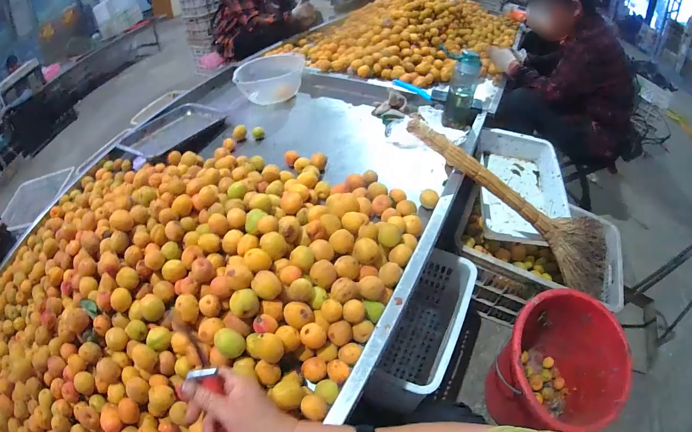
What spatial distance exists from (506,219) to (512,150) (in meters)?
0.264

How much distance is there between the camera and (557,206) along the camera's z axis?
0.814m

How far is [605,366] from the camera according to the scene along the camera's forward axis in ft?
1.914

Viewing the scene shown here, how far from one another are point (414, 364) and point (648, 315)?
1011 millimetres

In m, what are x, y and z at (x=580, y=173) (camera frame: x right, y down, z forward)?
(1.014, -0.209, 1.189)

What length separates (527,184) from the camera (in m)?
0.939

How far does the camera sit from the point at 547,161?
907mm

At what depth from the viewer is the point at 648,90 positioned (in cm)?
125.8

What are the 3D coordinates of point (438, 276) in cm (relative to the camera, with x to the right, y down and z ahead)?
(23.7, 15.5, 82.6)

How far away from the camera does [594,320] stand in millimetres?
623

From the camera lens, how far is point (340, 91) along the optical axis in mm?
1109

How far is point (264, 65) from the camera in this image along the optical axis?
1149 mm

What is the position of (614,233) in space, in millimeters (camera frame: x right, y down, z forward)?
(830, 35, 793)

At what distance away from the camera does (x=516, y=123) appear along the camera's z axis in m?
1.085
